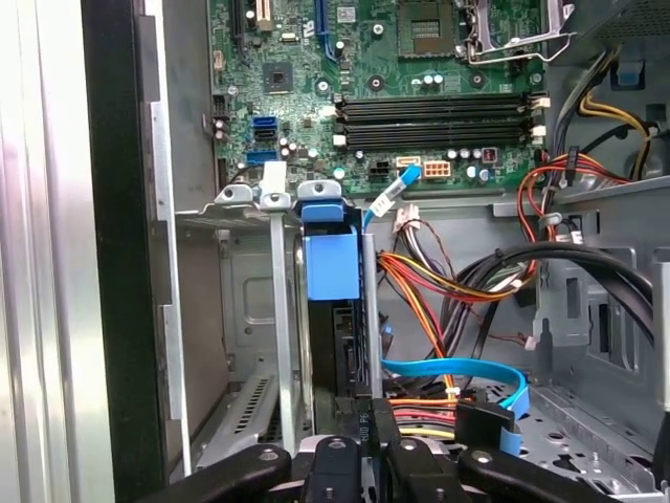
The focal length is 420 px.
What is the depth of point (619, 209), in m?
0.233
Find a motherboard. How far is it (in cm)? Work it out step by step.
Location: (352, 91)
Endpoints: (213, 98), (545, 98)
Span in the image = 545 - 213 = 332 px
True span ~ 23.5 cm
Distance from the camera = focal length * true span / span in the image = 420 * 23.5 / 332 = 29.7 cm
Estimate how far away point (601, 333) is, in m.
0.299
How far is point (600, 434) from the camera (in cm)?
23.1
